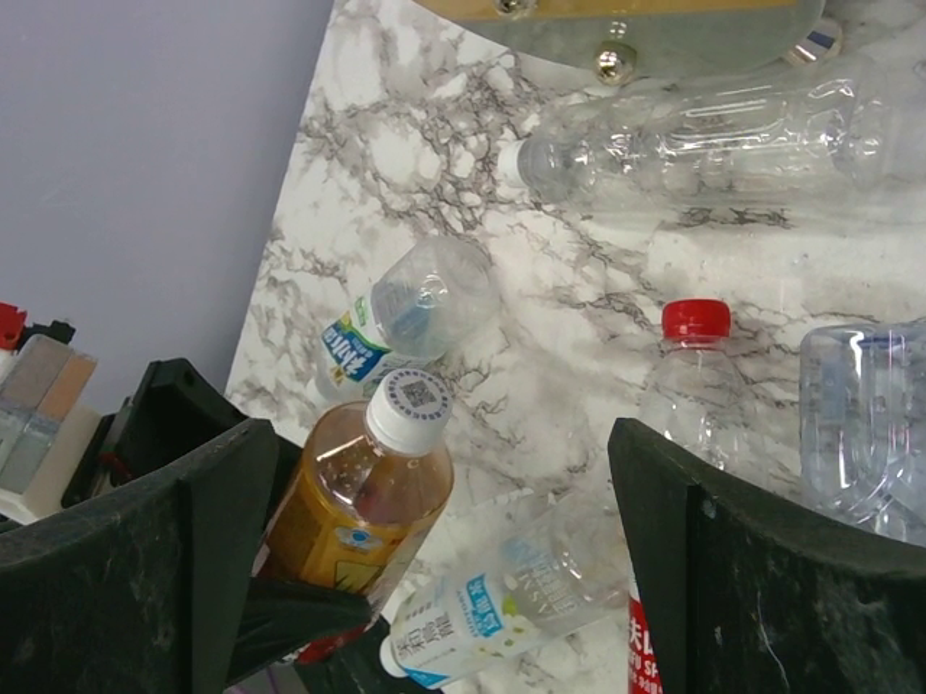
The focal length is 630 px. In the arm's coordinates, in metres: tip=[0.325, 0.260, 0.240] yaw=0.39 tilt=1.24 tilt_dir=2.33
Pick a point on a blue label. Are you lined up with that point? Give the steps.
Blue label: pixel (486, 620)
Where the gripper would land, going straight down: (786, 451)
Gap right in the picture ≈ -0.146 m
Gap up in the picture ≈ -0.090 m
Picture right, in the arm's axes = (cos(yaw), sin(yaw)) = (cos(0.39), sin(0.39)) = (0.925, 0.380)
Picture up, in the arm's axes = (-sin(yaw), cos(yaw)) = (-0.380, 0.925)
Move = gap right * picture right + gap up * picture up = -0.146 * (0.925, 0.380) + (-0.090) * (-0.380, 0.925) = (-0.101, -0.139) m
Goal = tip + move = (0.325, 0.260) + (-0.101, -0.139) = (0.224, 0.121) m
Distance to move = sqrt((-0.101)^2 + (-0.139)^2) = 0.172 m
Lined up (within 0.02 m)? 0.172 >= 0.02, so no
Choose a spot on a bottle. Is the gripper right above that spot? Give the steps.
Bottle: pixel (883, 391)
Where the gripper would land, going straight down: (786, 451)
Gap right in the picture ≈ 0.054 m
Gap up in the picture ≈ 0.020 m
Picture right, in the arm's axes = (cos(yaw), sin(yaw)) = (cos(0.39), sin(0.39)) = (0.925, 0.380)
Picture up, in the arm's axes = (-sin(yaw), cos(yaw)) = (-0.380, 0.925)
Move = gap right * picture right + gap up * picture up = 0.054 * (0.925, 0.380) + 0.020 * (-0.380, 0.925) = (0.042, 0.039) m
Goal = tip + move = (0.325, 0.260) + (0.042, 0.039) = (0.367, 0.299) m
Distance to move = sqrt(0.042^2 + 0.039^2) = 0.057 m
Lined up (within 0.02 m)? 0.057 >= 0.02, so no
